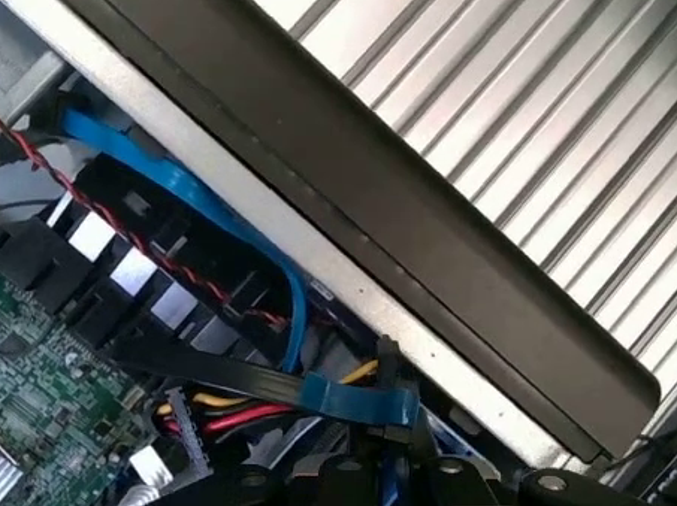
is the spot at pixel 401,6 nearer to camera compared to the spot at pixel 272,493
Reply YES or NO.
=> NO
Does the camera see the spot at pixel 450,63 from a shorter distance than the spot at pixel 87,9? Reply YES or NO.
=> NO
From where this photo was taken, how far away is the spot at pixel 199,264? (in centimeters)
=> 22.6
